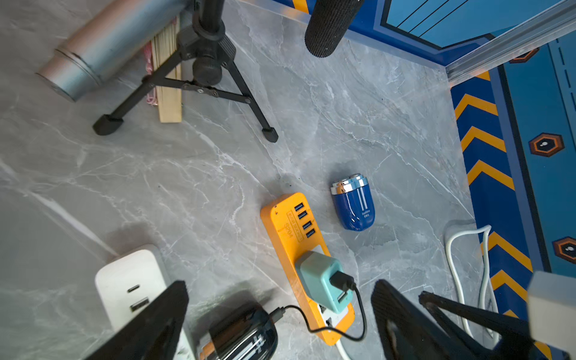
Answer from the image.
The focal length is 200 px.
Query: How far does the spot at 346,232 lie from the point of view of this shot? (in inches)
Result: 11.5 inches
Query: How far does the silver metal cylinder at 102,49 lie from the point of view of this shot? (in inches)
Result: 6.3 inches
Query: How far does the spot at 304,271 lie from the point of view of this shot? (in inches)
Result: 7.7 inches
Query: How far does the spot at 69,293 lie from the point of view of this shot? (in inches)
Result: 6.4 inches
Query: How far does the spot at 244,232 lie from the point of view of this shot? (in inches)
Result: 9.0 inches
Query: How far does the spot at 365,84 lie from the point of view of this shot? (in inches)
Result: 14.1 inches
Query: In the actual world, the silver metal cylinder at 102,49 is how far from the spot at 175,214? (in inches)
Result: 5.6 inches
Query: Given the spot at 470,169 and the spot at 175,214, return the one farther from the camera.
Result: the spot at 470,169
